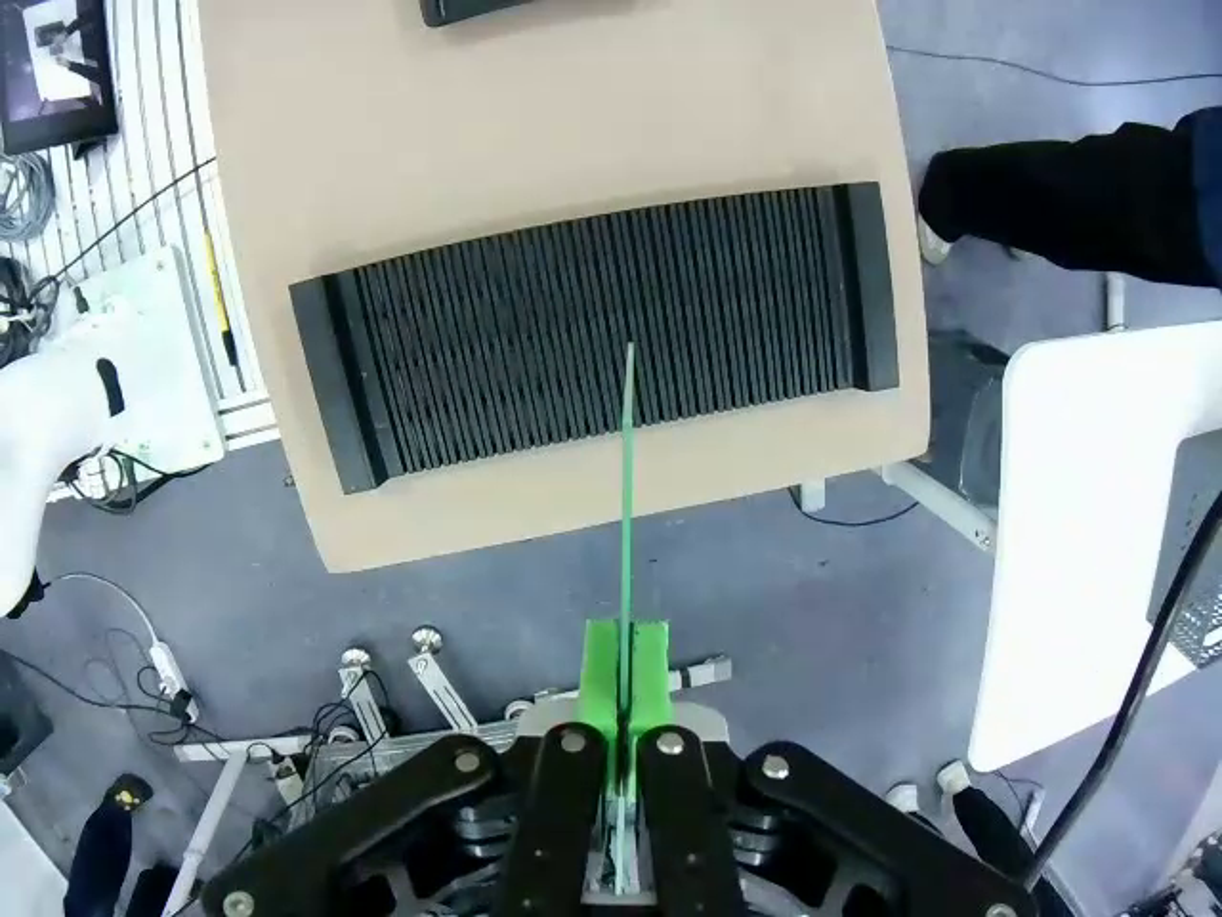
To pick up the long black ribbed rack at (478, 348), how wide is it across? around 16.3 cm
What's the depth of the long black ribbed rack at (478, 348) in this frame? around 53.7 cm
